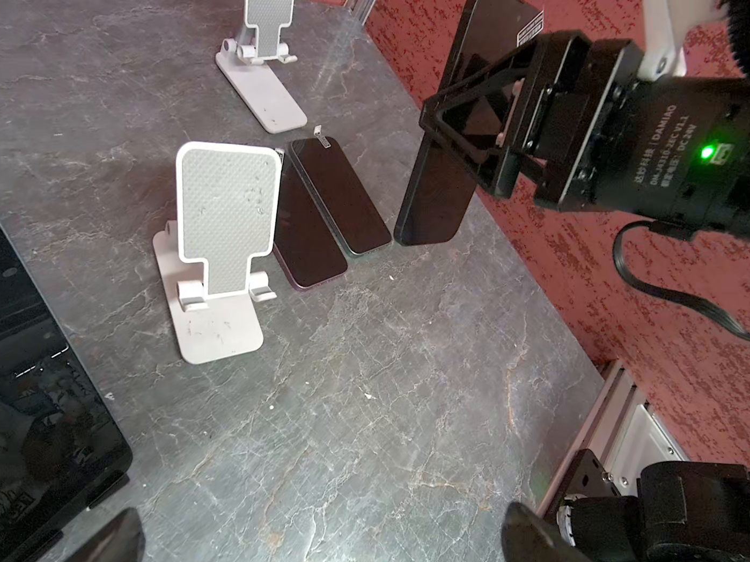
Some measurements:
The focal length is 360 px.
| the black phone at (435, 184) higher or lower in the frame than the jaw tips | higher |
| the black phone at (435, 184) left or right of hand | right |
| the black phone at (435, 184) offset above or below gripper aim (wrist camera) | up 2.0 inches |
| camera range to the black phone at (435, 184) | 10.1 inches |
